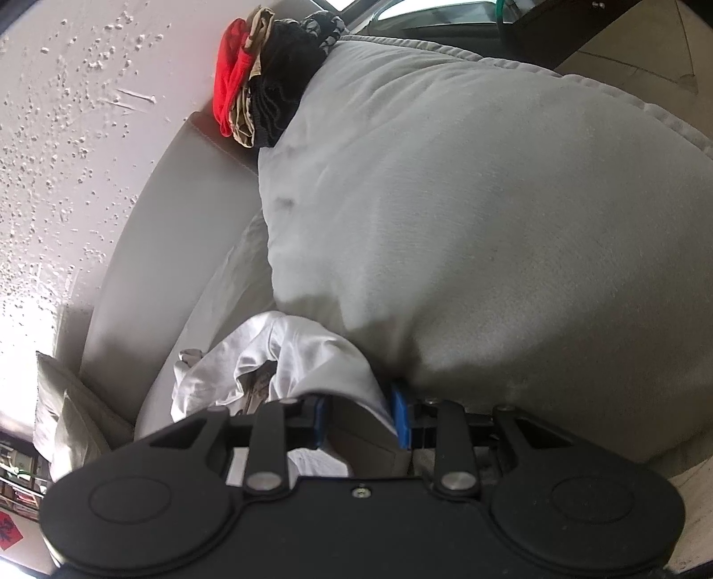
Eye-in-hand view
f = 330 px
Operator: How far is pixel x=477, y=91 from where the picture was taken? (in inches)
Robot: 5.6 in, roughly.
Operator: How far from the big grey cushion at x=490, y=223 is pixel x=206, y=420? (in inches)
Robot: They're about 4.6 in apart.
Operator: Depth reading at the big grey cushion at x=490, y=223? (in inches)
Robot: Somewhere near 4.6 in.
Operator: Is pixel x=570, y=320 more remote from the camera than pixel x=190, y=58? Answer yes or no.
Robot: no
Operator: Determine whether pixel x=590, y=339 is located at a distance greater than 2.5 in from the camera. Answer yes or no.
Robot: yes
